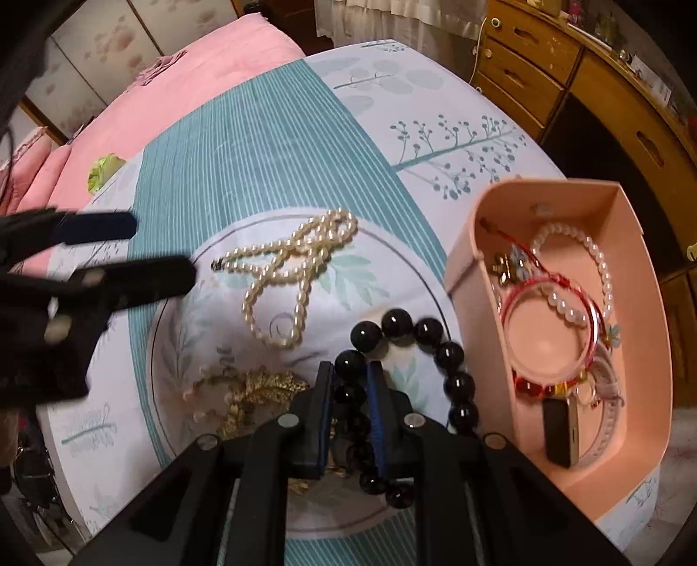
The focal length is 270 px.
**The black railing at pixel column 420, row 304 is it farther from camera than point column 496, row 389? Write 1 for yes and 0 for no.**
The camera can't see the black railing from here.

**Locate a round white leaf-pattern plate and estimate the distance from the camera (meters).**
column 182, row 330, 0.150 metres

